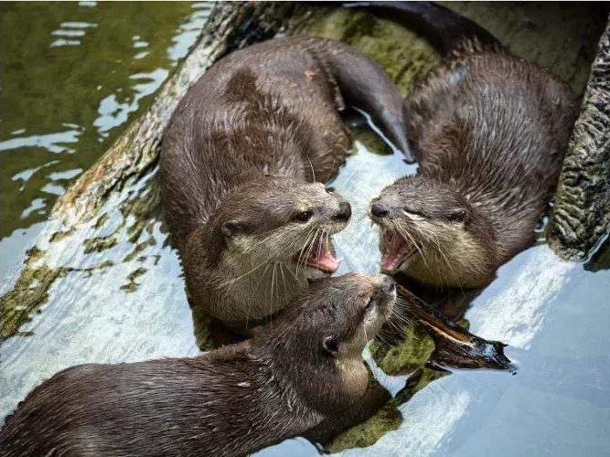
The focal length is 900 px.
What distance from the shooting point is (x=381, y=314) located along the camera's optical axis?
123 inches

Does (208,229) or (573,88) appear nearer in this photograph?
(208,229)

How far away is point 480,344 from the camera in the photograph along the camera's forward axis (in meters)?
3.35

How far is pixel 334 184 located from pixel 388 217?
75cm

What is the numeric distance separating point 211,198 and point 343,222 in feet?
2.32

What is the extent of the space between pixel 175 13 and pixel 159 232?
186 centimetres

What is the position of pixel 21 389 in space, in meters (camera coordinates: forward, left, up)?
(3.25, 1.01, -0.58)

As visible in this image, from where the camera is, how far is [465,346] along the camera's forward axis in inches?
131

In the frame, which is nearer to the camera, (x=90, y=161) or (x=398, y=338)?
(x=398, y=338)

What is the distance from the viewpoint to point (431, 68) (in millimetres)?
4532

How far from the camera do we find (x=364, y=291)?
10.1ft

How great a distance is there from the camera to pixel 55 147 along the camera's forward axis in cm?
449

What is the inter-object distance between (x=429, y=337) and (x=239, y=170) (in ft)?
3.33

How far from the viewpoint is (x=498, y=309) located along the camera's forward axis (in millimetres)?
3541

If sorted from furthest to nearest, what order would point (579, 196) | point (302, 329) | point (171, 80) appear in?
point (171, 80) → point (579, 196) → point (302, 329)

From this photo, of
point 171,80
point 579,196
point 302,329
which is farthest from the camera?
point 171,80

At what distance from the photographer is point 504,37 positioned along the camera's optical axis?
456 cm

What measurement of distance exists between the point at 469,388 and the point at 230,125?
4.82 feet

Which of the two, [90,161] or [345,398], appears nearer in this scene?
[345,398]

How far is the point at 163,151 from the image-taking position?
12.7ft

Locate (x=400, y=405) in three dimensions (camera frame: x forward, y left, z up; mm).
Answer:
(3209, -338, -629)

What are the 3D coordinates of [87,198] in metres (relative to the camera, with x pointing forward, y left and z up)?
(3.87, 0.93, 0.13)

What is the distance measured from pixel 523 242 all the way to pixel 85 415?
1.97 m
